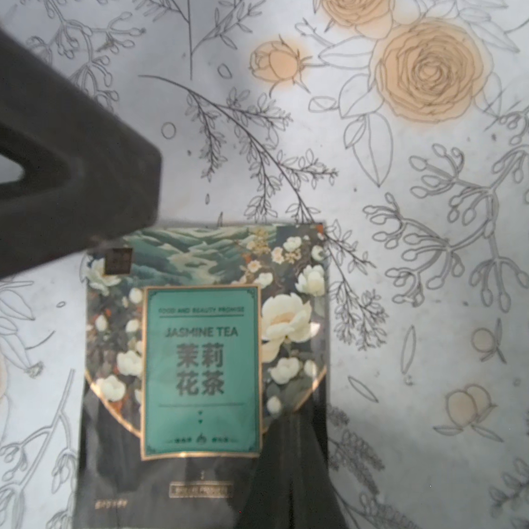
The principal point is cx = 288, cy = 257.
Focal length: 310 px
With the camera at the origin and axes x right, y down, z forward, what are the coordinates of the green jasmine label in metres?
(-0.028, 0.041, 0.102)
